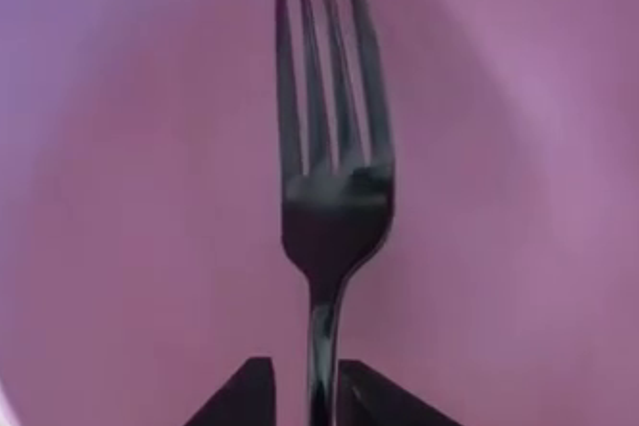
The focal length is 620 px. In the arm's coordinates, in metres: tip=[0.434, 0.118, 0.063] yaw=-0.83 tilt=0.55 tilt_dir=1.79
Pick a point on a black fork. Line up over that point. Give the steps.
Black fork: pixel (325, 158)
Where the gripper would land: (388, 334)
Error right in the picture ≈ -0.006 m
Error up in the picture ≈ 0.041 m
Picture right, in the arm's axes = (cos(yaw), sin(yaw)) = (cos(-0.83), sin(-0.83)) = (0.675, -0.738)
Picture up, in the arm's axes = (-sin(yaw), cos(yaw)) = (0.738, 0.675)
Move = error right × picture right + error up × picture up = -0.006 × (0.675, -0.738) + 0.041 × (0.738, 0.675) = (0.026, 0.032) m
Goal = tip + move = (0.434, 0.118) + (0.026, 0.032) = (0.460, 0.150) m
Distance to move = √(0.026² + 0.032²) = 0.041 m
Lined up already (within 0.02 m)? 0.041 ≥ 0.02, so no
